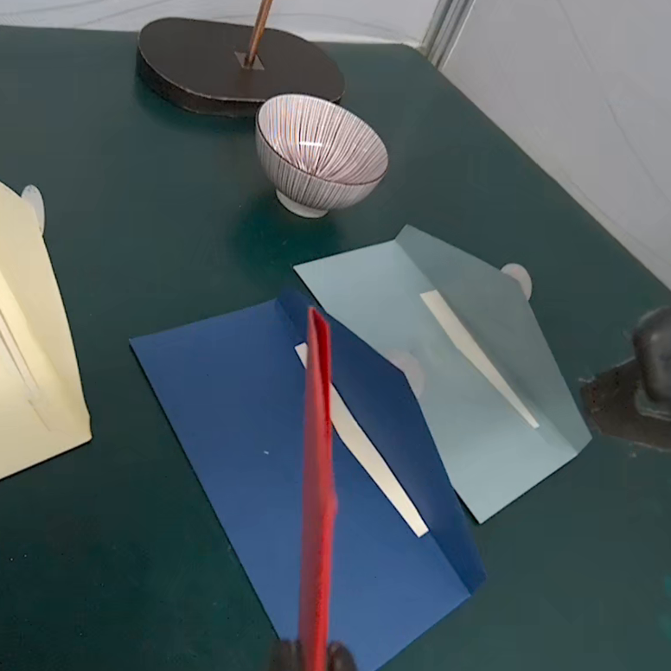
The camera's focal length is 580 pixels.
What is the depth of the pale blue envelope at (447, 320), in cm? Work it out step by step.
Actual span ≈ 21.7 cm
Opposite edges: (389, 240), (555, 470)
Apparent span = √((555 − 389)² + (470 − 240)²) = 284 px
Depth = focal length × actual span / apparent span = 580 × 21.7 / 284 = 44.3 cm
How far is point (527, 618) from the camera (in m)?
0.328
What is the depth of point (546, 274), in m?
0.554
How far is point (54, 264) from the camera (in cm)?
37.7
